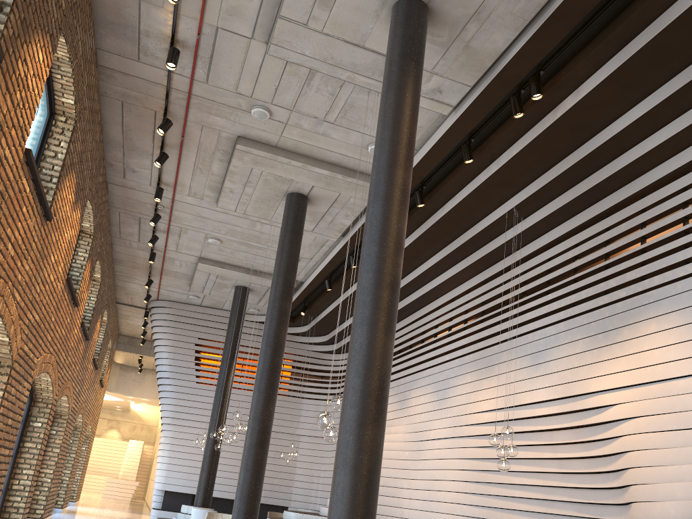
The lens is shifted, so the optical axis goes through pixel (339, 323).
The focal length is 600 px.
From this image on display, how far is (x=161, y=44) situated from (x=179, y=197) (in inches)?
158

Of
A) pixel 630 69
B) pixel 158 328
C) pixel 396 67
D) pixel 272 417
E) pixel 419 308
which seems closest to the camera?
pixel 396 67

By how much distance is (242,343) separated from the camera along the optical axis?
1750 centimetres

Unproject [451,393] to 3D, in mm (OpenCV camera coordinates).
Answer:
(2002, 1238, 10585)

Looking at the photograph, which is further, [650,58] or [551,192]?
[551,192]

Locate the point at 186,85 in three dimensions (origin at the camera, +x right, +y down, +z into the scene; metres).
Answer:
(-2.00, -3.11, 7.78)

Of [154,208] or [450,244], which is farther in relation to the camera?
[154,208]

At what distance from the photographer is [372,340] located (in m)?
4.83

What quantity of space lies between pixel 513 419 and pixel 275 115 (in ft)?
18.2

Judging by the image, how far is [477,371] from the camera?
990cm

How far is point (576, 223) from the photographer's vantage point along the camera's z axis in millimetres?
8183

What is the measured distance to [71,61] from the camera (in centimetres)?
633

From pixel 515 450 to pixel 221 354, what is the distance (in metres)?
11.2

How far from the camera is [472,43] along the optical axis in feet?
20.6

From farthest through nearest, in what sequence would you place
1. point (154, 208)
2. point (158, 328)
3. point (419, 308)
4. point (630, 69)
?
point (158, 328), point (419, 308), point (154, 208), point (630, 69)

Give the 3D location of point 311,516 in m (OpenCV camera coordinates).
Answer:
(-0.53, 3.77, 11.65)

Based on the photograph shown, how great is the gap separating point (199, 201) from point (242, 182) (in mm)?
1525

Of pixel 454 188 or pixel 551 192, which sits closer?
pixel 551 192

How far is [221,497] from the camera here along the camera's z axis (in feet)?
54.0

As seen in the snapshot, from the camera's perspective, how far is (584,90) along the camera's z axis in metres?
6.50

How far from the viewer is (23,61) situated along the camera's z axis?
4.83 meters

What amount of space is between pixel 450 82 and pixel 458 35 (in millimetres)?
716

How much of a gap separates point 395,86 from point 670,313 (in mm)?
3759
